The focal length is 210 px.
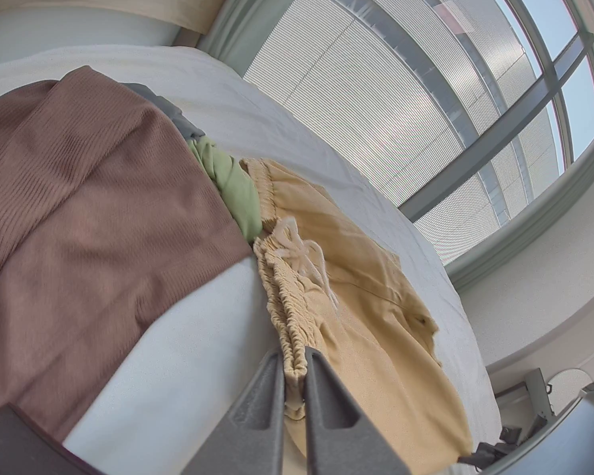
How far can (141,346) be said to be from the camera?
7.7 cm

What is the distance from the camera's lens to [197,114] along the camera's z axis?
312 mm

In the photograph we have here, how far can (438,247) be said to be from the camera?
1.529 m

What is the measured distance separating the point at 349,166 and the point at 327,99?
0.390 meters

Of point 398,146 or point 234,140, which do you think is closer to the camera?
point 234,140

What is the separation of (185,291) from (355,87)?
3.988 feet

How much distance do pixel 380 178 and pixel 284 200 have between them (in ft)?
4.054

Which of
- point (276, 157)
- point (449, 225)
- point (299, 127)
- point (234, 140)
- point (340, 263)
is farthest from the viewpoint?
point (449, 225)

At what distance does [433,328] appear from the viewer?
0.908 ft

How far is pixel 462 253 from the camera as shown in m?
1.541

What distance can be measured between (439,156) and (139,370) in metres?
1.615

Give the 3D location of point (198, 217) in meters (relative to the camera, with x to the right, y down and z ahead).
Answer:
(-0.072, -0.015, 0.142)

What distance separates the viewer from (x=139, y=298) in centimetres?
9.0

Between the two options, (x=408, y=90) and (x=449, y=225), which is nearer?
(x=408, y=90)

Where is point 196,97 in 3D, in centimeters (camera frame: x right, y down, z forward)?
(-20.8, -29.4, 35.4)

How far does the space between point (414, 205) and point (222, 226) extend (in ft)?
4.896

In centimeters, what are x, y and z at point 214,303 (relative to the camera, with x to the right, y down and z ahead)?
(-5.3, 4.3, 12.4)

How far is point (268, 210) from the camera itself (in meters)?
0.217

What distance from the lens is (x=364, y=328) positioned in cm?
23.6

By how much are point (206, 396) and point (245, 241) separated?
0.113m

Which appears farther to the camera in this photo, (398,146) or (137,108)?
(398,146)

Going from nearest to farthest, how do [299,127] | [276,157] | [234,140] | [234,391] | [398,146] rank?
[234,391] < [234,140] < [276,157] < [299,127] < [398,146]

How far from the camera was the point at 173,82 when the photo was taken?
0.335 m
